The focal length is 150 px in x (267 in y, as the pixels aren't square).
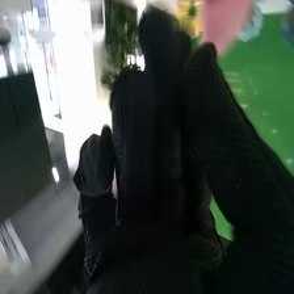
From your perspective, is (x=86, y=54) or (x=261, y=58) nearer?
(x=261, y=58)

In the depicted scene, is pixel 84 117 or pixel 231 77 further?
pixel 84 117

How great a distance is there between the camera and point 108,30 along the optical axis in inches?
104.17

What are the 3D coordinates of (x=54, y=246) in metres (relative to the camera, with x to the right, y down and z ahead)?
(-1.624, 0.975, 2.541)

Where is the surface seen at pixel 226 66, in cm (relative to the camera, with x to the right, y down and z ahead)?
(56.4, -32.4, 106.5)

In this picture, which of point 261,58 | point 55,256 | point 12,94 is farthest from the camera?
point 55,256

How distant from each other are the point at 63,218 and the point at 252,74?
325.0 cm

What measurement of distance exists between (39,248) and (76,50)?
6.824 feet

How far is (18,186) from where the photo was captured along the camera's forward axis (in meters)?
0.75

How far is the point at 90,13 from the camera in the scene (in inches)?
99.84

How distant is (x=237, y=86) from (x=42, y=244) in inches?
123.95

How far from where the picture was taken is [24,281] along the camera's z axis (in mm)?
2056

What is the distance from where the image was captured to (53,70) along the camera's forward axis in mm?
3043

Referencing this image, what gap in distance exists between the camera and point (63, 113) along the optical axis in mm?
3197

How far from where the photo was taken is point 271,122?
1030 millimetres

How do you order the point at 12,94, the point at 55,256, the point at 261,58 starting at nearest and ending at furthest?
the point at 12,94 < the point at 261,58 < the point at 55,256

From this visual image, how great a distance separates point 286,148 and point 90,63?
2795 millimetres

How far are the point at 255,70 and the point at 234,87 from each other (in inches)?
5.35

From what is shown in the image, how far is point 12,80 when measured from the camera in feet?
2.21

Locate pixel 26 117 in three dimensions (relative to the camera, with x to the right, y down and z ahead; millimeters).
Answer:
(-602, -79, 728)

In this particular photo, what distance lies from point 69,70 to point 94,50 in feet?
2.25

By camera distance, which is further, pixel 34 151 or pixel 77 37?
pixel 77 37

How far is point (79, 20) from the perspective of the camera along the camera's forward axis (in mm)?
2618
